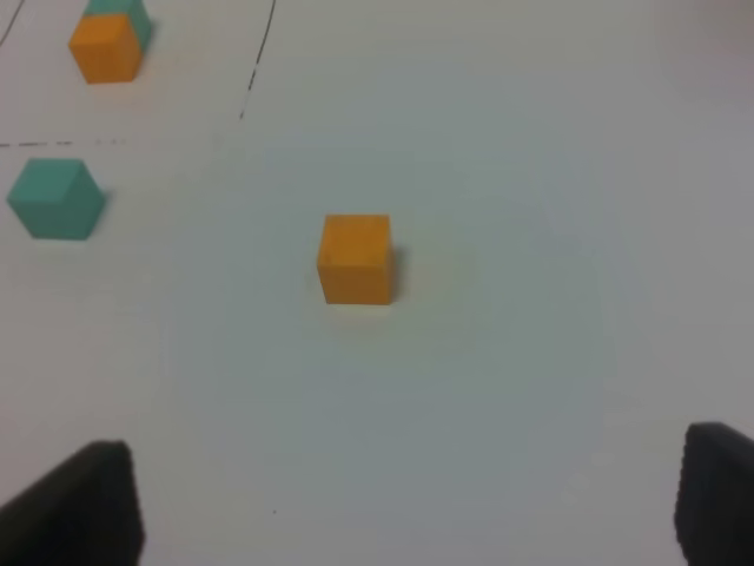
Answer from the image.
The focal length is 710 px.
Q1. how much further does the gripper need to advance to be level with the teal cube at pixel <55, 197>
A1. 36.1cm

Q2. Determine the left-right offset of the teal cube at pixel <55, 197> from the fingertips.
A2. Left: 21.3cm

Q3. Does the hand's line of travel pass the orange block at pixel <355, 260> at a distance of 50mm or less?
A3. Nope

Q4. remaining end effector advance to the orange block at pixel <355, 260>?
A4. 28.6cm

